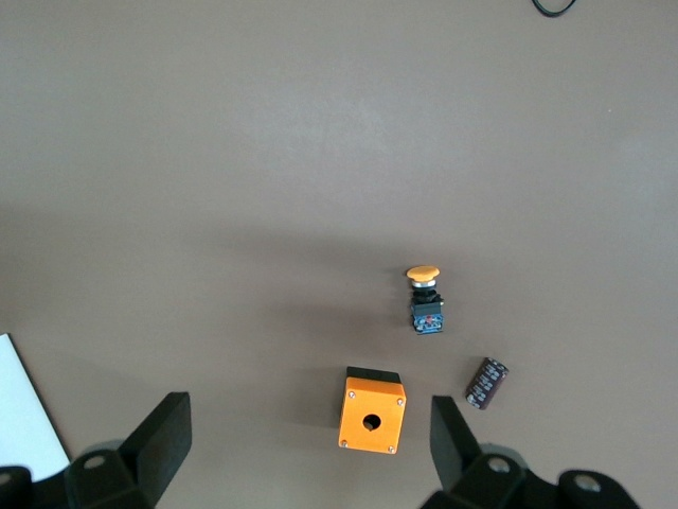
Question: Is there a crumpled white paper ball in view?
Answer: Nope

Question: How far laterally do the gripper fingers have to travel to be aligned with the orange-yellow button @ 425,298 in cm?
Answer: That's 11.6 cm right.

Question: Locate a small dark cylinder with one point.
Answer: 486,383

